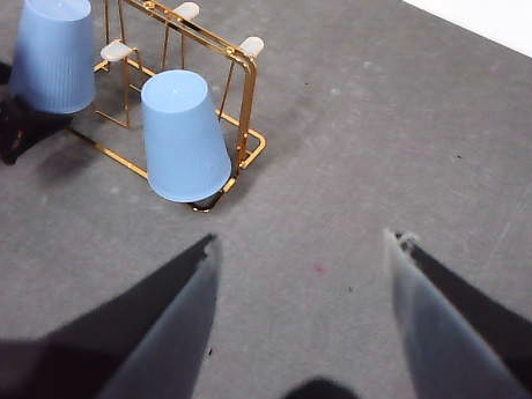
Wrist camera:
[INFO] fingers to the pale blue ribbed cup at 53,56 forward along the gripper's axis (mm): 342
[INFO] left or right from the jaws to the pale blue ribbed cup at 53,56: left
